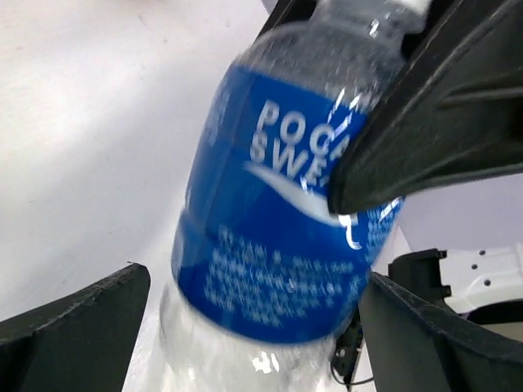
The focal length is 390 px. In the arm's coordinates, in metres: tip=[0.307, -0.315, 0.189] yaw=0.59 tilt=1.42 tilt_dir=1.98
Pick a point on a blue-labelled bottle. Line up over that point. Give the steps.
Blue-labelled bottle: pixel (282, 240)
Spot straight below the gripper: (54, 333)
Error right in the picture ~ -0.032 m, after correcting for the viewing angle (in raw pixels, the point is right of the landing spot)
Error up in the picture ~ -0.009 m, after correcting for the viewing angle (in raw pixels, the point is above the landing spot)
Picture right, in the arm's axes = (cos(yaw), sin(yaw)) = (cos(0.59), sin(0.59)) = (0.831, 0.556)
Picture up, in the arm's axes = (-sin(yaw), cos(yaw)) = (-0.556, 0.831)
Move = error right * picture right + error up * picture up = -0.032 * (0.831, 0.556) + (-0.009) * (-0.556, 0.831) = (-0.022, -0.025) m
Goal = tip + move = (0.307, -0.315) + (-0.022, -0.025) = (0.285, -0.340) m
Distance to move = sqrt((-0.022)**2 + (-0.025)**2) = 0.033 m
Lined up before the move (within 0.02 m)? 0.033 >= 0.02, so no
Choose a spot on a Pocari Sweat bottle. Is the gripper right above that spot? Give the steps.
Pocari Sweat bottle: pixel (277, 220)
Spot straight below the gripper: (54, 333)
Error right in the picture ~ -0.035 m, after correcting for the viewing angle (in raw pixels, the point is right of the landing spot)
Error up in the picture ~ -0.004 m
Picture right, in the arm's axes = (cos(yaw), sin(yaw)) = (cos(0.59), sin(0.59)) = (0.831, 0.556)
Picture up, in the arm's axes = (-sin(yaw), cos(yaw)) = (-0.556, 0.831)
Move = error right * picture right + error up * picture up = -0.035 * (0.831, 0.556) + (-0.004) * (-0.556, 0.831) = (-0.027, -0.023) m
Goal = tip + move = (0.307, -0.315) + (-0.027, -0.023) = (0.280, -0.338) m
Distance to move = sqrt((-0.027)**2 + (-0.023)**2) = 0.035 m
Lined up (within 0.02 m)? 0.035 >= 0.02, so no
